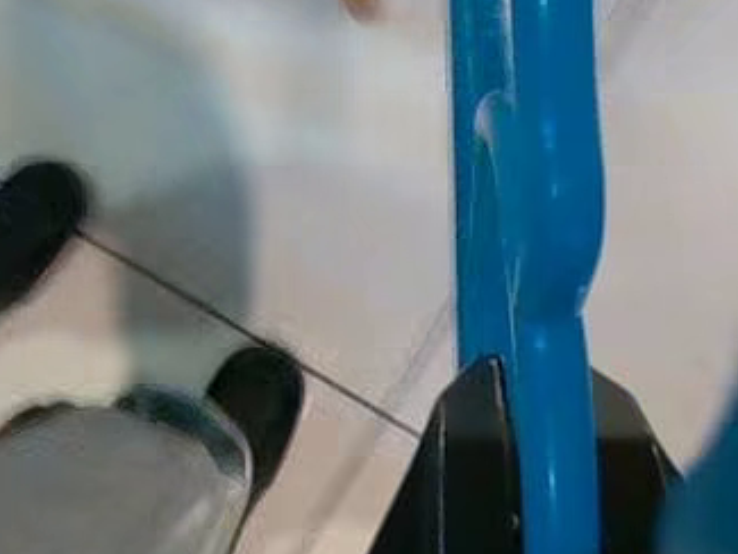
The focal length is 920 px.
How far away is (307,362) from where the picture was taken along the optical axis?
26.30 inches

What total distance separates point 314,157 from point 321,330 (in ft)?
0.41

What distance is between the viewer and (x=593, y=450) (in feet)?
0.23

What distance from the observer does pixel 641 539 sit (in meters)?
0.07

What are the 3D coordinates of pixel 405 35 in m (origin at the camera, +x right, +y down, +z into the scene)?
(0.026, -0.174, 0.652)

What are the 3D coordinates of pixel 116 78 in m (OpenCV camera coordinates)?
(-0.179, -0.142, 0.666)

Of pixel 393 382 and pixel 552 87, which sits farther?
pixel 393 382

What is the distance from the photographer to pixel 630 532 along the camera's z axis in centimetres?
7.1

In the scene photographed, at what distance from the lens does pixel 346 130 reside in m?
0.66

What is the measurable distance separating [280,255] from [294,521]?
0.627 ft

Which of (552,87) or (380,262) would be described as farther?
(380,262)

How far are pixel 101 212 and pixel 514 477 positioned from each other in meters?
0.64

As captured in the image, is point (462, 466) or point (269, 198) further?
point (269, 198)

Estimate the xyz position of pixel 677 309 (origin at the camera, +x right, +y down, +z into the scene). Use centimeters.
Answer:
(21.8, 2.3, 63.6)

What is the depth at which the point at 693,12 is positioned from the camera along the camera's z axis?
2.106 ft

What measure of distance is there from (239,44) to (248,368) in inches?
9.05

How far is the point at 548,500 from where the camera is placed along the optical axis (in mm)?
68

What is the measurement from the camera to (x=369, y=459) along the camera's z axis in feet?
2.19

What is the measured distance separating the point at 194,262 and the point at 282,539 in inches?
8.22

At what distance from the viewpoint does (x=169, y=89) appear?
664mm

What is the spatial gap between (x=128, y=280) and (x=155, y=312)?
30 mm
